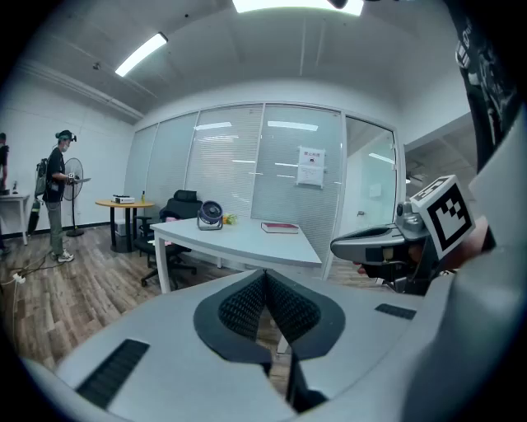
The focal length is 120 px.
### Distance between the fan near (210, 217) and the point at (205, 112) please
About 2.00 metres apart.

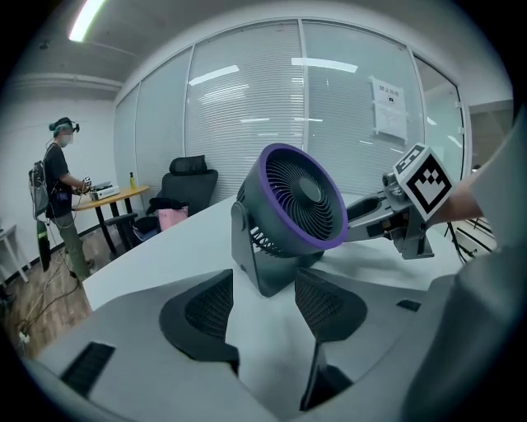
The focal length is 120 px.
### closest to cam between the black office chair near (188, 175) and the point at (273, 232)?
That's the point at (273, 232).

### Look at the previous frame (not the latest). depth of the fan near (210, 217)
Depth: 0.77 metres.

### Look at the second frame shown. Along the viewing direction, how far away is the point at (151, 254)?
0.20 metres.

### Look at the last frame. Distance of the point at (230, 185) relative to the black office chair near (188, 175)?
Roughly 0.38 metres.

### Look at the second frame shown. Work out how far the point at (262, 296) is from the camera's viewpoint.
0.15 metres, roughly.

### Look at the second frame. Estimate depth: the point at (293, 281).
Somewhere near 0.17 metres.

